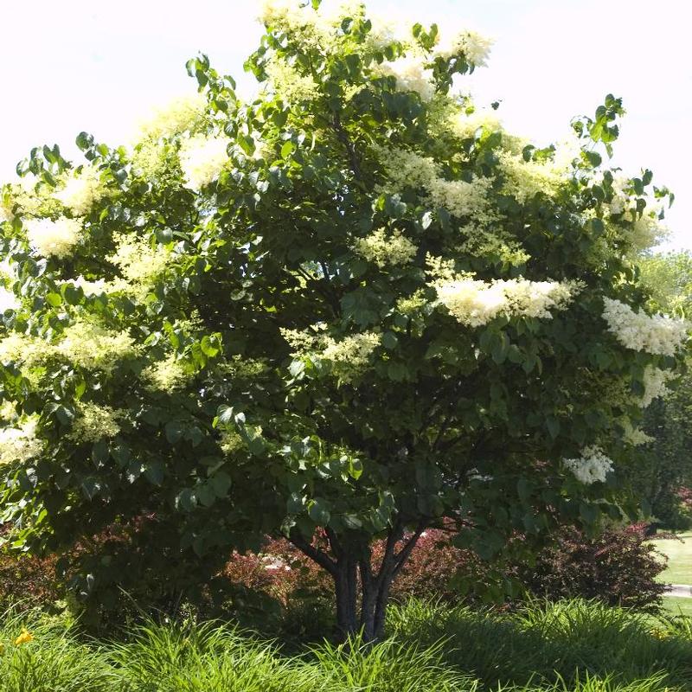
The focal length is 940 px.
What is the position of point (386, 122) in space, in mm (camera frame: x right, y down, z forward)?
(257, -1427, 6000)

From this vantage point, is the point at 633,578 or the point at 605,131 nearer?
the point at 605,131

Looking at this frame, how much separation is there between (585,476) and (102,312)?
10.2 ft

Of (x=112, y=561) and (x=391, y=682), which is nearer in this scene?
(x=391, y=682)

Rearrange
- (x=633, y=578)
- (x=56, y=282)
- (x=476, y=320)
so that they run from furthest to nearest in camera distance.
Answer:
(x=633, y=578), (x=56, y=282), (x=476, y=320)

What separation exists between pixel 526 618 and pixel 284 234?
4.80 meters

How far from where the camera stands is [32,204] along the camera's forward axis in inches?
247

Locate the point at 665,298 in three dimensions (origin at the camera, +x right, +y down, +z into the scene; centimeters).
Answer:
(219, -32, 645)

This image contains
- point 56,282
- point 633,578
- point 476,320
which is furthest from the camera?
point 633,578

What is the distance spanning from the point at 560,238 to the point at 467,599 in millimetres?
5576

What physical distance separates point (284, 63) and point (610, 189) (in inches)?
83.9

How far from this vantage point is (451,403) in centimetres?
636

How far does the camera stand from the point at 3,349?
5.17m

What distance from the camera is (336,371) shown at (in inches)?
210

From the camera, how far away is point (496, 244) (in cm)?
539

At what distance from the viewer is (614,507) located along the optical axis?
19.8ft

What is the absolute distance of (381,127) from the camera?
6043 mm

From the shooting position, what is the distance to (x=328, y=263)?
233 inches

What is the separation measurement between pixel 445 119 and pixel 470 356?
164 cm

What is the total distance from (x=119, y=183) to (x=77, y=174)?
0.32 metres

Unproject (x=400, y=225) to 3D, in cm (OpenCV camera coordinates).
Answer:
(35, -76, 591)

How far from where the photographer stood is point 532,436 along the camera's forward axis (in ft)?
21.1

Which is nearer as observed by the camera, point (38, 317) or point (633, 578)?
point (38, 317)
